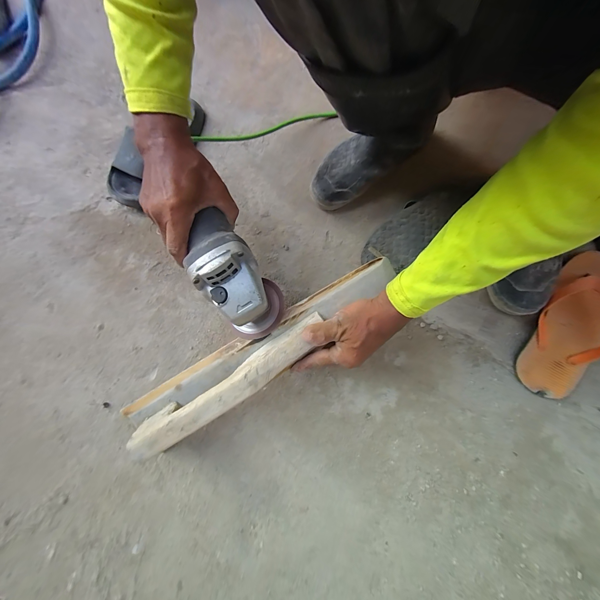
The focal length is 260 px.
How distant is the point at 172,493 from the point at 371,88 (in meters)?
0.507

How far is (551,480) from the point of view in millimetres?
349

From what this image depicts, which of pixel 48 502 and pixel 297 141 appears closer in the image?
pixel 48 502

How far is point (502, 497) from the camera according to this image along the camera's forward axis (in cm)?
34.0

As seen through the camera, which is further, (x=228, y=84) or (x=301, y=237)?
(x=228, y=84)

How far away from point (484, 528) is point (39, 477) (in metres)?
0.591

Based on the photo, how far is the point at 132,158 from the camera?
0.441 metres

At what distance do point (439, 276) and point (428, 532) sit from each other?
1.079ft

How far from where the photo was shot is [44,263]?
447 millimetres

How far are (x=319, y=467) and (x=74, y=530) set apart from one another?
32.2 cm

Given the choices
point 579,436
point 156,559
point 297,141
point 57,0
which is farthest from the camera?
point 57,0

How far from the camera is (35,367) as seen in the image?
15.36 inches

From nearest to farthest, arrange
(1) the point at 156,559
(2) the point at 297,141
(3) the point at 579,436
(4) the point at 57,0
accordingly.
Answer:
(1) the point at 156,559, (3) the point at 579,436, (2) the point at 297,141, (4) the point at 57,0

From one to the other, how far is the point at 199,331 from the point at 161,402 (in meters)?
0.116

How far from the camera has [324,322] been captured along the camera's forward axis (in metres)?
0.302

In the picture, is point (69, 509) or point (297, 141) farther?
point (297, 141)

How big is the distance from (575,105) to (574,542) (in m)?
0.495

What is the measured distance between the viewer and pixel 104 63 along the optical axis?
588mm

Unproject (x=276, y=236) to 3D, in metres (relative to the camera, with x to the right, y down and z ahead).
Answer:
(-0.043, -0.116, 0.465)

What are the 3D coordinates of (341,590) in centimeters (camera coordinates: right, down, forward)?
(5.0, 35.0, 30.8)

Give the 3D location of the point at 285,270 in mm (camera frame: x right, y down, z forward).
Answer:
(-25, -51, 445)

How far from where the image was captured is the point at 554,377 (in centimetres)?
38.0

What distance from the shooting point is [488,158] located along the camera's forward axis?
451mm
